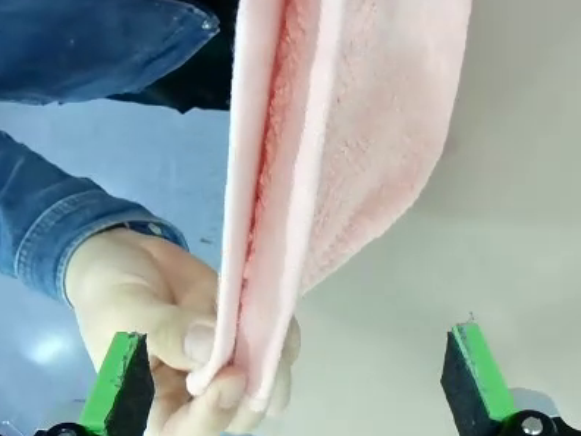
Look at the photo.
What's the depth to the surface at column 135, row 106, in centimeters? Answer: I'd estimate 186.8cm.
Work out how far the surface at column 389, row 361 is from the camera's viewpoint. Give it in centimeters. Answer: Depth: 61.3cm.
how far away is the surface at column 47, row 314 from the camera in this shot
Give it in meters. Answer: Depth: 2.469m.
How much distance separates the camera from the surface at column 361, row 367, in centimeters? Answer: Roughly 63.3cm from the viewpoint.
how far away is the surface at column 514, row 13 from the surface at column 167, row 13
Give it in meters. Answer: Best guess: 0.345m.
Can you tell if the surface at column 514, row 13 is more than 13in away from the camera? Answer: yes
